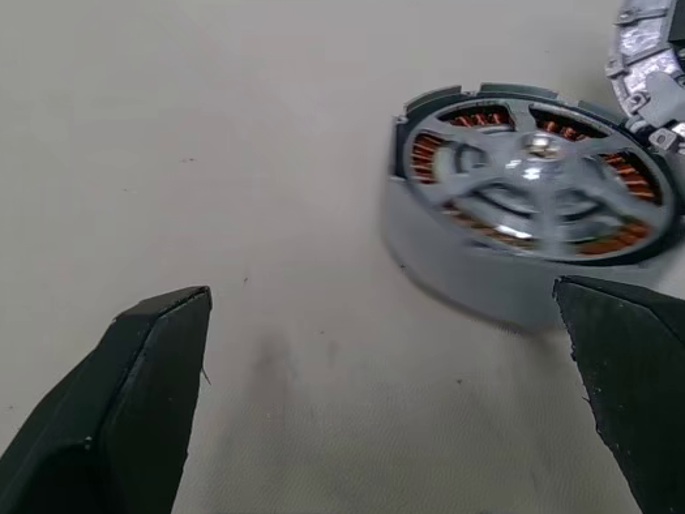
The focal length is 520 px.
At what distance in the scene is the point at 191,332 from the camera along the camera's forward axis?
88mm

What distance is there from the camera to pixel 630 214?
0.447ft

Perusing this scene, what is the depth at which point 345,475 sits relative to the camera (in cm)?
11.5

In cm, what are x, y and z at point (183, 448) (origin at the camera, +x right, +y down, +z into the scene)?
(-2.6, 3.1, 8.3)

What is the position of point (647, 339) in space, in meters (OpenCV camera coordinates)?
(0.045, 0.012, 0.077)

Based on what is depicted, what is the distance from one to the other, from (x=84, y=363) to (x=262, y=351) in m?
0.07

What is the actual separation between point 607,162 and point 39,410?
15.6 cm

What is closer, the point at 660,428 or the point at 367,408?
the point at 660,428

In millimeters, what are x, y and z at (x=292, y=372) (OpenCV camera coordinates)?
(-12, 29, 130)

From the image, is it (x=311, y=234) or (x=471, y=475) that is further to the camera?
(x=311, y=234)

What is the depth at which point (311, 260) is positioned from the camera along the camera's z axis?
0.500 feet

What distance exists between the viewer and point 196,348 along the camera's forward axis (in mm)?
92

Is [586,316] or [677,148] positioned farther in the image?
[677,148]

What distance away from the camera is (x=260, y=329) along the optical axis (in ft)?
0.45

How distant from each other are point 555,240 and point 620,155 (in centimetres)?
5.0

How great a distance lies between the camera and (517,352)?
13.6cm

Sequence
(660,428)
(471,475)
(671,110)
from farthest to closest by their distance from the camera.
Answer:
(671,110) → (471,475) → (660,428)

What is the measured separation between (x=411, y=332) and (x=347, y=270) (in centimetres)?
2.6

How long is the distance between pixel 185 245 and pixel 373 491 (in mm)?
87

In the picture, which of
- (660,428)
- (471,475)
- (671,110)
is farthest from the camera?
(671,110)

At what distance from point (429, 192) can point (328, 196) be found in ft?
0.14

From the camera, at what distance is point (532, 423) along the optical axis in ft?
0.41

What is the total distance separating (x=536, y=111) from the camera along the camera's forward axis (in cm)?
17.0
